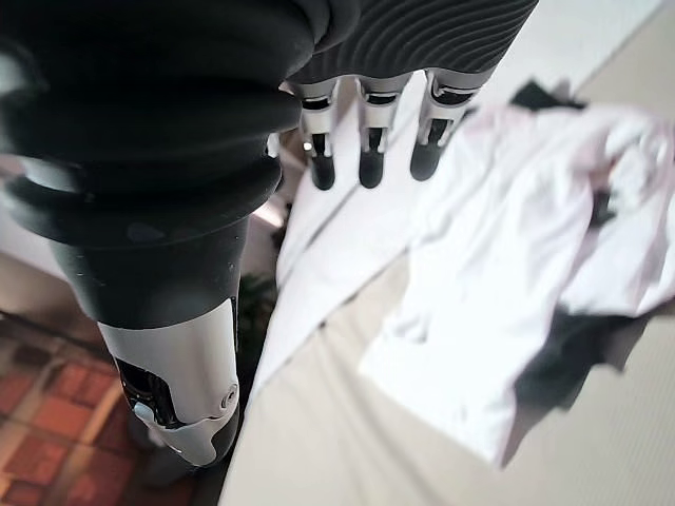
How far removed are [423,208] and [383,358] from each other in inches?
8.29

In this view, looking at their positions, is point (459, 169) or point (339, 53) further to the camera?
point (459, 169)

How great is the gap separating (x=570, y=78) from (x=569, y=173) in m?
0.235

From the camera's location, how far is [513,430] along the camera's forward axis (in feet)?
0.958

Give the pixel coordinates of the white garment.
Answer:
[496, 306]

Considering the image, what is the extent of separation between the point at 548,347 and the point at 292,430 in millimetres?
447

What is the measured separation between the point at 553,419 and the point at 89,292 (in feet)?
1.088

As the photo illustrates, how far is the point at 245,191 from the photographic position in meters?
0.066

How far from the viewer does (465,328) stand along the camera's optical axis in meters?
0.359

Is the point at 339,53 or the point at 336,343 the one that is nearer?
the point at 339,53

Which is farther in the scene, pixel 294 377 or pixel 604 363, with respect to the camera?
pixel 294 377

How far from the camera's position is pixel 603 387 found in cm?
25.0

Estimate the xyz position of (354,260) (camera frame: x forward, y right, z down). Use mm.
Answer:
(660, 59, -9)

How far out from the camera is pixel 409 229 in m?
0.544

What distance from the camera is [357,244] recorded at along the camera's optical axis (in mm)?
683

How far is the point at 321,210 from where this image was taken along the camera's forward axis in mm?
969

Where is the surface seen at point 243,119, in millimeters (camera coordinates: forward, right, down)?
(56, -14, -24)

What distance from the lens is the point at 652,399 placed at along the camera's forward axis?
227mm
